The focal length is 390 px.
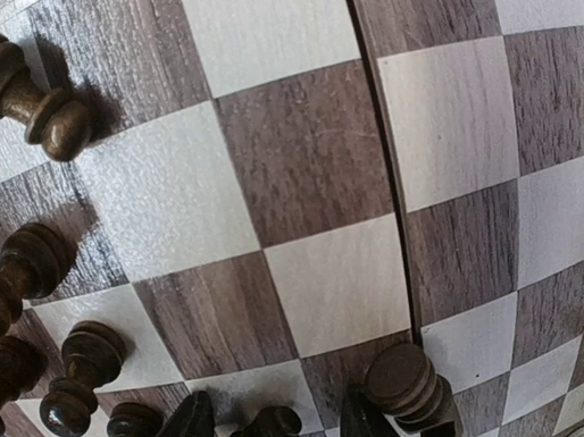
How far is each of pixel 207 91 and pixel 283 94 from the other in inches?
0.53

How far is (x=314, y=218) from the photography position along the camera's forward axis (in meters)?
0.075

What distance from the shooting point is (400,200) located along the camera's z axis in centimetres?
7.5

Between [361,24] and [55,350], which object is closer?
[361,24]

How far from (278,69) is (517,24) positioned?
0.164 feet

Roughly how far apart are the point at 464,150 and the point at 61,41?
0.264 ft

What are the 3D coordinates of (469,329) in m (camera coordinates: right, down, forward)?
(0.046, 0.028, 0.090)

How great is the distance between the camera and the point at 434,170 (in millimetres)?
73

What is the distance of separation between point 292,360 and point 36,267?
61mm

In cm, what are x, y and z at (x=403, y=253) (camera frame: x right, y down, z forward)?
(2.4, 0.7, 8.0)

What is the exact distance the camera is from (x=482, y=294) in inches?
3.39

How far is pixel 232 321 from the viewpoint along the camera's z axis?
0.273ft

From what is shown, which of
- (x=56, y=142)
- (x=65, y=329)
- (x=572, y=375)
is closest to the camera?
(x=56, y=142)

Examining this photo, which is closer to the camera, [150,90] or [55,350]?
[150,90]

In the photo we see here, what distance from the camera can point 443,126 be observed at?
7.0 cm

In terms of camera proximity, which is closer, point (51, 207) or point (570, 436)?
point (51, 207)

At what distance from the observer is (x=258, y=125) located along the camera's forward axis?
2.66 inches

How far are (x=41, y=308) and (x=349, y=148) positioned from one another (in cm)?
8.0

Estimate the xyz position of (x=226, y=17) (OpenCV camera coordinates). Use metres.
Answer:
(-0.011, -0.034, 0.060)

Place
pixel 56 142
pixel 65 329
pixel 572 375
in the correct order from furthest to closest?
pixel 572 375
pixel 65 329
pixel 56 142

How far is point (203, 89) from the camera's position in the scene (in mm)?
64

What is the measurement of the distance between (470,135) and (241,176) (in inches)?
1.81

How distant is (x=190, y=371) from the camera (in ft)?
0.290
